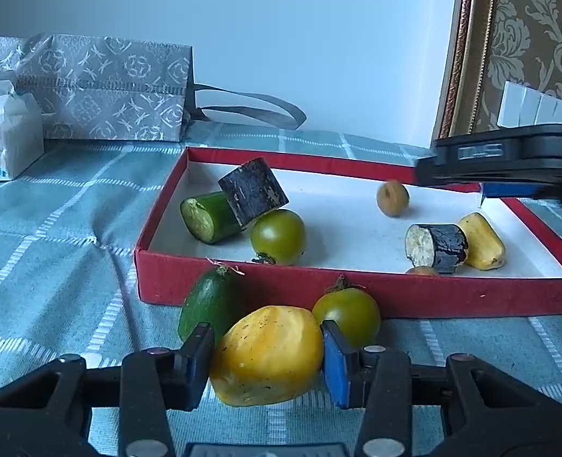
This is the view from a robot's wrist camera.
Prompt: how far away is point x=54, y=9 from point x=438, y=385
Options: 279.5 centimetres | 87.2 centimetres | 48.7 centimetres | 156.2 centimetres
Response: 87.2 centimetres

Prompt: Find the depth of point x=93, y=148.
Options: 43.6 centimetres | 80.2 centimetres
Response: 43.6 centimetres

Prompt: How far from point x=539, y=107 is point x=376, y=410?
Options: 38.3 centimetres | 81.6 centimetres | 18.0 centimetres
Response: 81.6 centimetres

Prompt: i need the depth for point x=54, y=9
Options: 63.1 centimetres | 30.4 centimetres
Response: 63.1 centimetres

